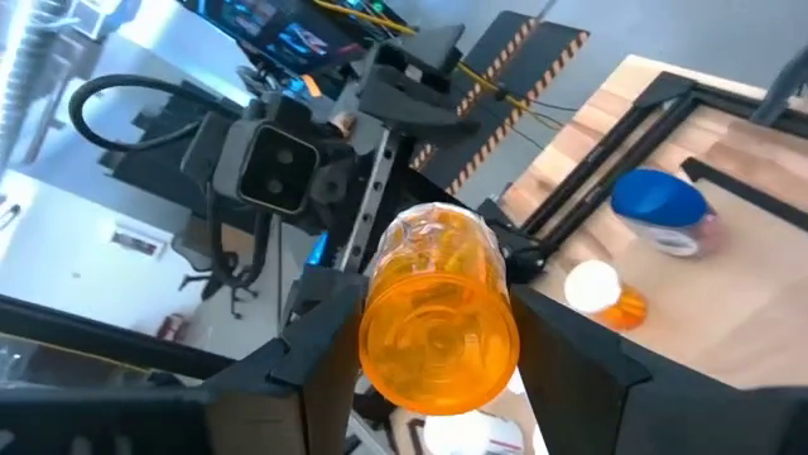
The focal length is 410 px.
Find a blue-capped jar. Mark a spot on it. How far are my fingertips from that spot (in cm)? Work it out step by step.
Where the fingertips would meet: pixel (440, 300), depth: about 10.9 cm
Blue-capped jar: pixel (660, 206), depth: about 30.5 cm
Ahead = object depth - fingertip depth = 30.5 - 10.9 = 19.6 cm
Right of the fingertips: about 18.6 cm
Down from the fingertips: about -3.7 cm
Total distance = sqrt(ahead^2 + right^2 + down^2) = sqrt(19.6^2 + 18.6^2 + (-3.7)^2) = 27.3 cm
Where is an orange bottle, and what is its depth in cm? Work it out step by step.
Pixel: (438, 336)
Opposite edges: (366, 309), (509, 309)
Span in pixels = 509 - 366 = 143 px
True span: about 3.1 cm
Distance from the camera = focal length * true span / span in pixels = 410 * 3.1 / 143 = 8.9 cm
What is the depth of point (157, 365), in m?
0.556
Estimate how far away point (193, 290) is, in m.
4.461
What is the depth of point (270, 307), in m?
3.707
